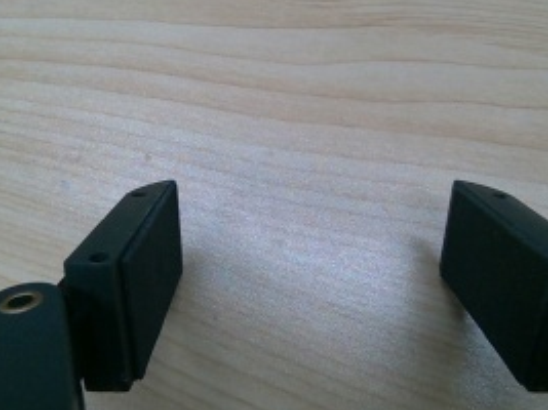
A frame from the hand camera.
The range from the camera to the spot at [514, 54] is 14 centimetres.
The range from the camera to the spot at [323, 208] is 11 centimetres.
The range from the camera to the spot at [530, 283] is 7 centimetres.
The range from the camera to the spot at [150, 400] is 9 centimetres.
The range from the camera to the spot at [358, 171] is 12 centimetres.
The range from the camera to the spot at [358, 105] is 13 centimetres.
